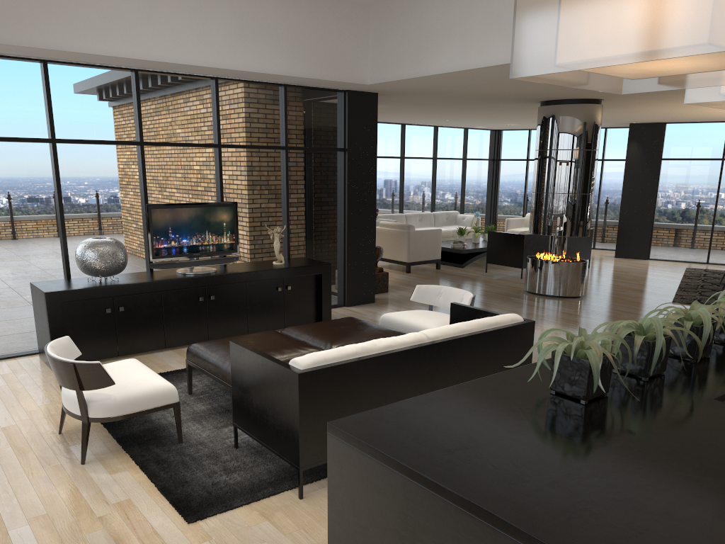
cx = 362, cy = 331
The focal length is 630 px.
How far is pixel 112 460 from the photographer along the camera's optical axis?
3973 mm

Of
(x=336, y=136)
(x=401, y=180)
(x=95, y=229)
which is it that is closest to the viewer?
(x=95, y=229)

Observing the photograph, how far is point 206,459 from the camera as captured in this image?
396cm

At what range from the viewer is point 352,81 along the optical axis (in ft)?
23.2

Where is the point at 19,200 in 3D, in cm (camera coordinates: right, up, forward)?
(-321, 123, 584)

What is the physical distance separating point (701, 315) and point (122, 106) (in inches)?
226

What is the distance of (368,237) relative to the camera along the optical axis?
8366mm

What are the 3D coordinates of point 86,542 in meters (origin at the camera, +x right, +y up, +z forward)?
(-1.37, -1.05, 3.11)

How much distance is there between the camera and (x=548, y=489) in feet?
4.94

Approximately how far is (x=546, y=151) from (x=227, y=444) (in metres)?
6.65

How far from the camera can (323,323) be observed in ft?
18.1

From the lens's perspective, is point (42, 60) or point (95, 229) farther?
point (95, 229)

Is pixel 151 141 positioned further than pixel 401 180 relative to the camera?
No

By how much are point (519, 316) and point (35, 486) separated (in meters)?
3.33

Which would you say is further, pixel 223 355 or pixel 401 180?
pixel 401 180

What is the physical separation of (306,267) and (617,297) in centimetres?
492

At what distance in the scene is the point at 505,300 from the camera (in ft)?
29.2

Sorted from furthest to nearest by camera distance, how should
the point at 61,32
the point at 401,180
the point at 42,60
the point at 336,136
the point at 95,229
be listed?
the point at 401,180 → the point at 336,136 → the point at 95,229 → the point at 42,60 → the point at 61,32

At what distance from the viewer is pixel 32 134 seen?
19.0 feet

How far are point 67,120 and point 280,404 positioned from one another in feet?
13.6

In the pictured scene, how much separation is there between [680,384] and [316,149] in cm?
615

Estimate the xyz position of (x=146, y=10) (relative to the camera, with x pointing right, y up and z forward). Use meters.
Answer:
(-1.93, 2.86, 5.58)

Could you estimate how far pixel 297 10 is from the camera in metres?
6.47
